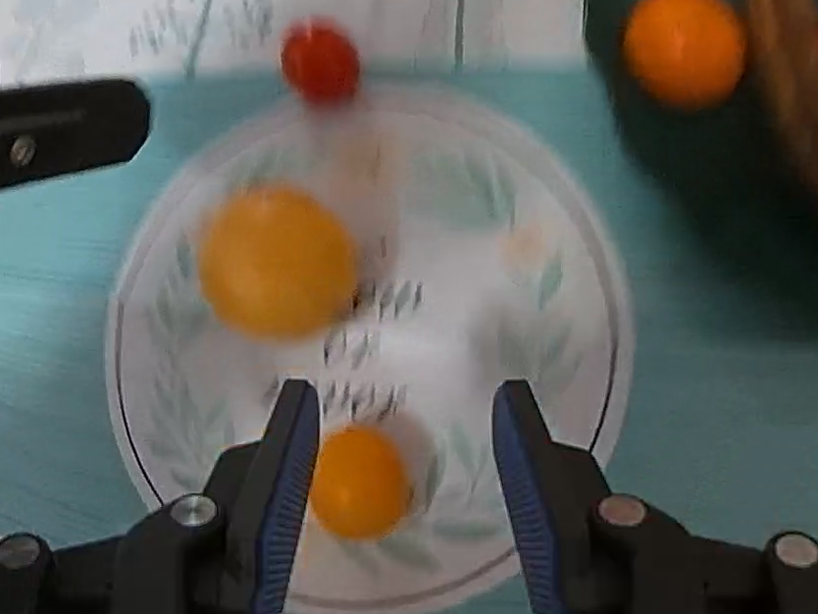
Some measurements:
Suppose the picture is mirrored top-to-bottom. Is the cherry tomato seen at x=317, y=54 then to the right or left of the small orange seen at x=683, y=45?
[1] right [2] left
2
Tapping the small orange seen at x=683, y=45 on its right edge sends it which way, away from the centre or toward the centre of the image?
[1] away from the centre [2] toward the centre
2
